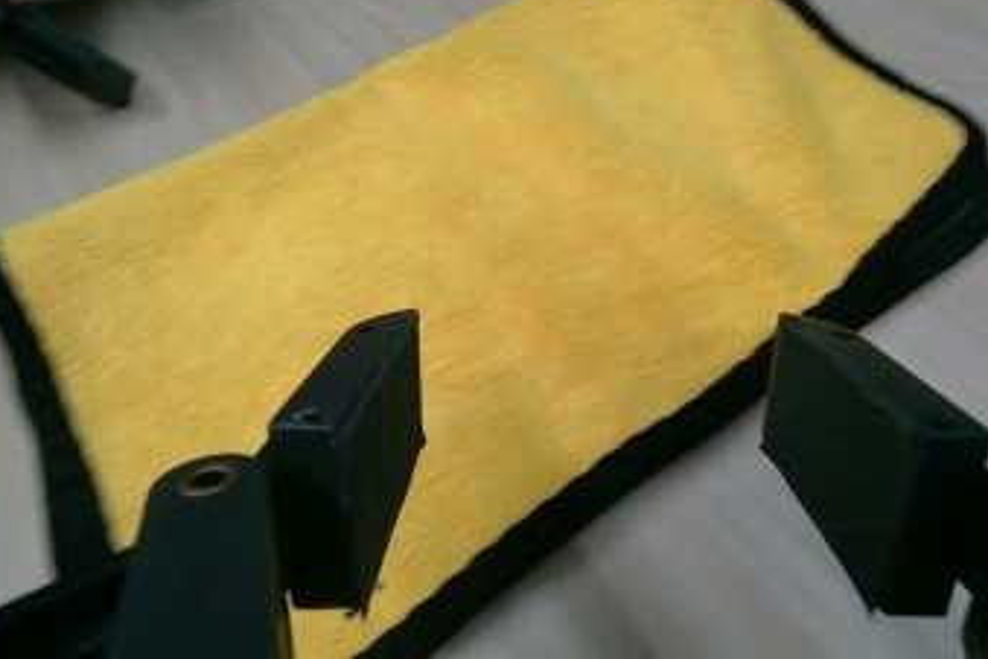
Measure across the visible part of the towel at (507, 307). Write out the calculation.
True span ≈ 31.4 cm
Opposite edges: (49, 521), (945, 104)
Span in the image = √((945 − 49)² + (521 − 104)²) = 988 px
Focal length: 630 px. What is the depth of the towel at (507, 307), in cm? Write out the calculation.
Depth = focal length × true span / span in the image = 630 × 31.4 / 988 = 20.0 cm
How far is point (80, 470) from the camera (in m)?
0.180
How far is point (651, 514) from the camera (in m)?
0.159
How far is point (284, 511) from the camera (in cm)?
6.9
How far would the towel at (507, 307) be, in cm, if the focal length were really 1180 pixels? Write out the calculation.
Depth = focal length × true span / span in the image = 1180 × 31.4 / 988 = 37.5 cm
